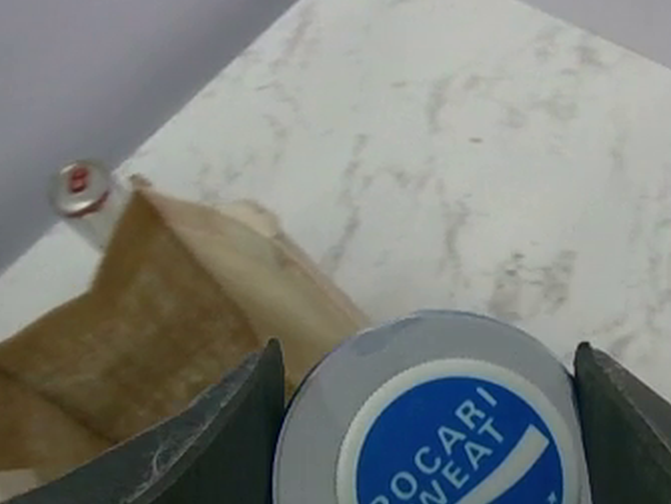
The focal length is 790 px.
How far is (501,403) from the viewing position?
0.424 feet

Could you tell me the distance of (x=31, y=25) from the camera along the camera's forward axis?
0.749 meters

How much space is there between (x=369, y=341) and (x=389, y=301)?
1.761 feet

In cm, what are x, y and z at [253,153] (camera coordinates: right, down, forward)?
(-7.9, -9.8, 79.8)

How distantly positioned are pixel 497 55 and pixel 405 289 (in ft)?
0.898

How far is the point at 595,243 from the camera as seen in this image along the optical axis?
0.651 m

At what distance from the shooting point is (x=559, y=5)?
2.523 ft

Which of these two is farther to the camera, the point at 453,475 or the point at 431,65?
the point at 431,65

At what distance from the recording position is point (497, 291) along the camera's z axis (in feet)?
2.145

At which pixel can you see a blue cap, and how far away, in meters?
[435,483], 0.126 meters

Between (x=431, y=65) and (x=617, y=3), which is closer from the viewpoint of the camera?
(x=617, y=3)

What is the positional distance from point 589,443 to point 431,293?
545 mm

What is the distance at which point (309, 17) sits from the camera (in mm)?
874

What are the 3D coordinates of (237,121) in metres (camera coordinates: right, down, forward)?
(-0.098, -0.134, 0.824)

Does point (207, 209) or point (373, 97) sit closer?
point (207, 209)

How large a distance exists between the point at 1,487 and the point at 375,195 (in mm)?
427

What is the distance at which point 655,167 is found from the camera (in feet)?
2.204

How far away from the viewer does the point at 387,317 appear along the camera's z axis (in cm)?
66.9
